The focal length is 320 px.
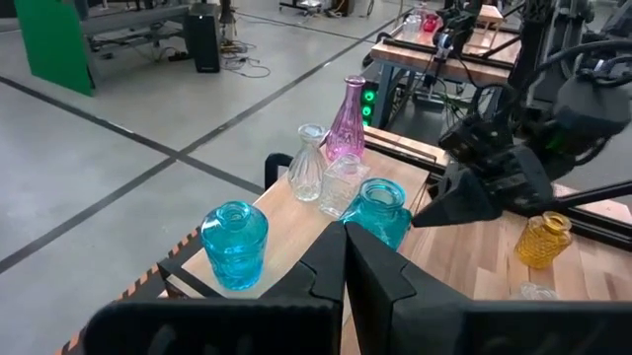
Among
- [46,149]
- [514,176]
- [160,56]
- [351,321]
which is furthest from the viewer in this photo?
[160,56]

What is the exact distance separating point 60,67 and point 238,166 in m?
2.004

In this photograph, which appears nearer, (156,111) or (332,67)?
(156,111)

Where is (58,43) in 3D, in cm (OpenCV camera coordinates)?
(-215.9, -113.7, 263.5)

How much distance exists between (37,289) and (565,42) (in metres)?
1.913

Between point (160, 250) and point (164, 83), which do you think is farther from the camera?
point (164, 83)

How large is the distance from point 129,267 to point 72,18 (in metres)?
2.205

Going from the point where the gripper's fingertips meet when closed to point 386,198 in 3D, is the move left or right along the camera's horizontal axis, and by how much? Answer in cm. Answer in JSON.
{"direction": "right", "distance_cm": 5.9}

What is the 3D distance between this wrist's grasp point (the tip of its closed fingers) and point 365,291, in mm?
34

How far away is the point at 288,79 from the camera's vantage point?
341.9cm

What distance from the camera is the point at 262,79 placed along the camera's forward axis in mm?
3364

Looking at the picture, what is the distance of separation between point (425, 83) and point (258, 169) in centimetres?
176.7

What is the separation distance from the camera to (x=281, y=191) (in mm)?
497

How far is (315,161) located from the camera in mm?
445

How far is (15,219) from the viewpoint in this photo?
1643mm

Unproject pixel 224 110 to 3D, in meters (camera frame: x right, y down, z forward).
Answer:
(-0.804, -0.598, 2.754)

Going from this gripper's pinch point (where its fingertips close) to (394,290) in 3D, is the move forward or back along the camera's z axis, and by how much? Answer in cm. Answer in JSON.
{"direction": "back", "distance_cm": 4.8}

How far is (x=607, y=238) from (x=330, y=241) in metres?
0.847

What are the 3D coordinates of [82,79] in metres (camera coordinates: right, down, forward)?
(-2.028, -0.869, 2.723)

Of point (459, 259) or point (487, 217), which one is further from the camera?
point (459, 259)

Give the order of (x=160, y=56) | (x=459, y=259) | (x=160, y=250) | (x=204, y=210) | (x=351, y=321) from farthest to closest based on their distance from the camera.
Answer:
(x=160, y=56)
(x=204, y=210)
(x=160, y=250)
(x=459, y=259)
(x=351, y=321)

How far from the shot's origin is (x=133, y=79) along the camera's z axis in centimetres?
307.6

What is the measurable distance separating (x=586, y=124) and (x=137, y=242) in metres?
1.777

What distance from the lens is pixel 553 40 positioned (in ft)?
1.435

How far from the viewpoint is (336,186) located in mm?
433

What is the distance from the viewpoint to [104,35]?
310.0 cm

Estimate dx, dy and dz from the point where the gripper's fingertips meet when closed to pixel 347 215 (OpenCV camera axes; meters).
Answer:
(0.020, 0.018, 0.223)
